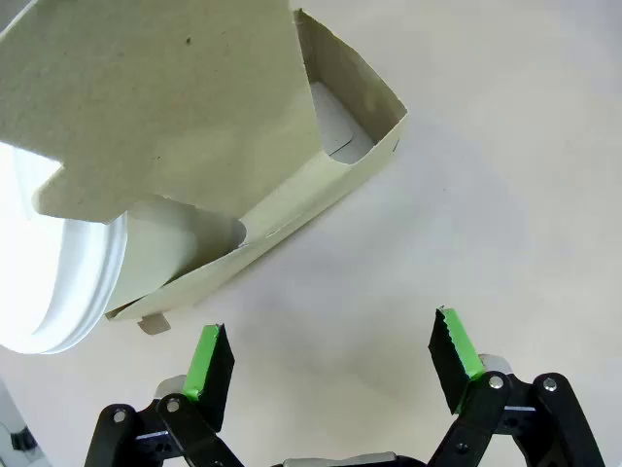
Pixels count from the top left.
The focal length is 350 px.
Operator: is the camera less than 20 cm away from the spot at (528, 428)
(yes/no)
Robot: Yes
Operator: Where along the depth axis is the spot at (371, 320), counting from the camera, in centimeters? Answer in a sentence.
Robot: Looking through the camera, the spot at (371, 320) is about 23.4 cm away.
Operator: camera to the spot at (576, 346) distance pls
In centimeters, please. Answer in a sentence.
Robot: The depth of the spot at (576, 346) is 21.0 cm.
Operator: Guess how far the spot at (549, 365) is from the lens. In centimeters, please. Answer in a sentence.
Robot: The spot at (549, 365) is at a depth of 21.2 cm.
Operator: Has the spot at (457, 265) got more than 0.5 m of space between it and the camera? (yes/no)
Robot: No
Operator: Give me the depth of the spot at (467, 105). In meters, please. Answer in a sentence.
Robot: The camera sees the spot at (467, 105) at a depth of 0.233 m.
